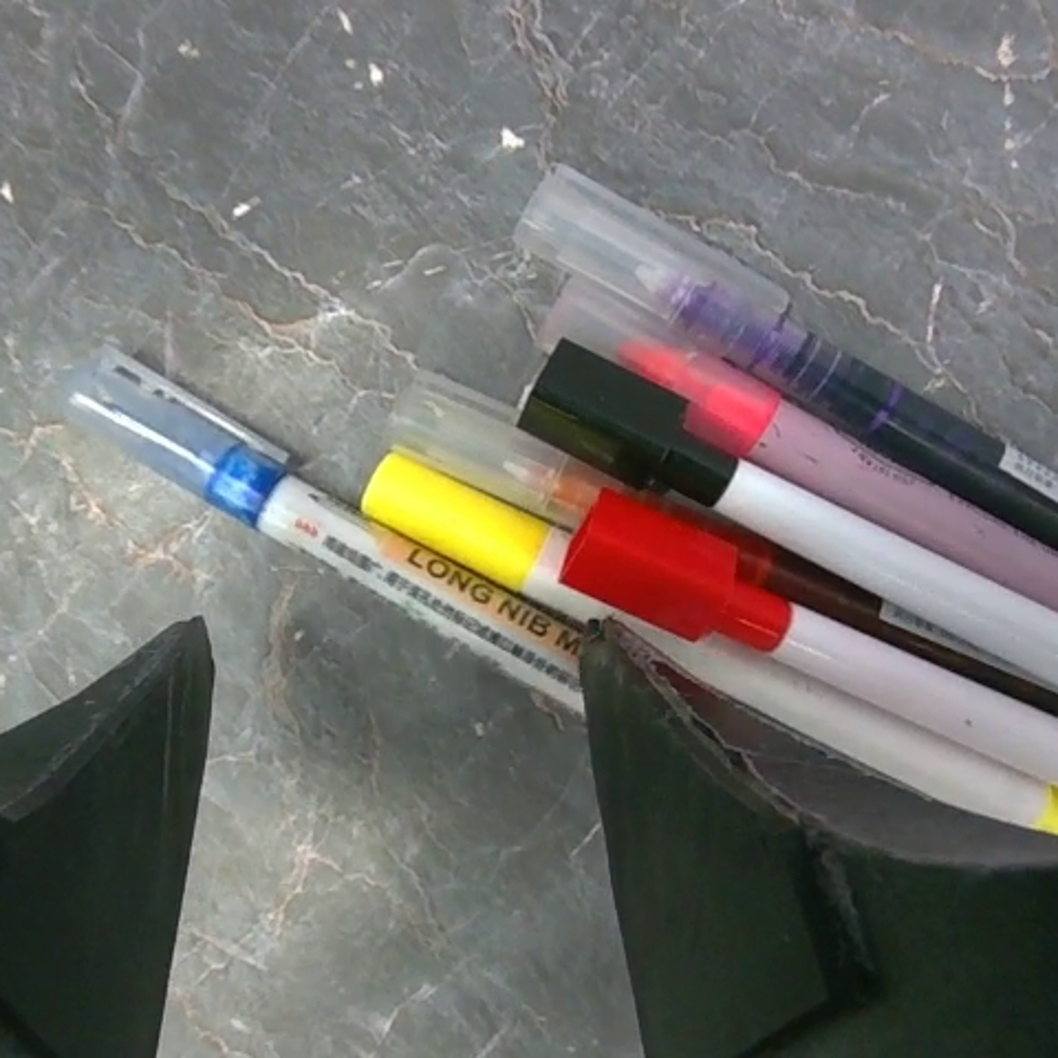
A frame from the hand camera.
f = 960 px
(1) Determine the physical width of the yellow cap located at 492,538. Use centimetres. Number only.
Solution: 1
